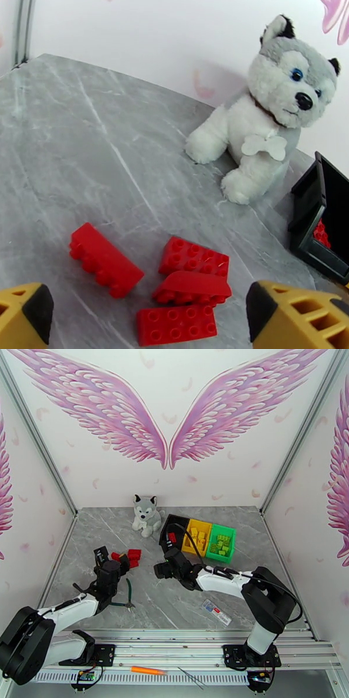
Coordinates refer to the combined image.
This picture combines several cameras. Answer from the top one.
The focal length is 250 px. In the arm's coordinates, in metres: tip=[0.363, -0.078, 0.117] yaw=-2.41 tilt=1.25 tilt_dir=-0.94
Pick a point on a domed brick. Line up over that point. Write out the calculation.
Domed brick: pixel (192, 287)
Going straight down, the gripper lands at: (112, 328)
Error right in the picture ≈ 0.058 m
Error up in the picture ≈ 0.034 m
Picture right, in the arm's axes = (cos(yaw), sin(yaw)) = (cos(-2.41), sin(-2.41)) = (-0.744, -0.668)
Picture up, in the arm's axes = (-sin(yaw), cos(yaw)) = (0.668, -0.744)
Move = error right · picture right + error up · picture up = 0.058 · (-0.744, -0.668) + 0.034 · (0.668, -0.744) = (-0.020, -0.064) m
Target = tip + move = (0.363, -0.078) + (-0.020, -0.064) = (0.343, -0.142) m
Distance to move = √((-0.020)² + (-0.064)²) = 0.067 m
Lined up already (within 0.02 m)? 0.067 ≥ 0.02, so no
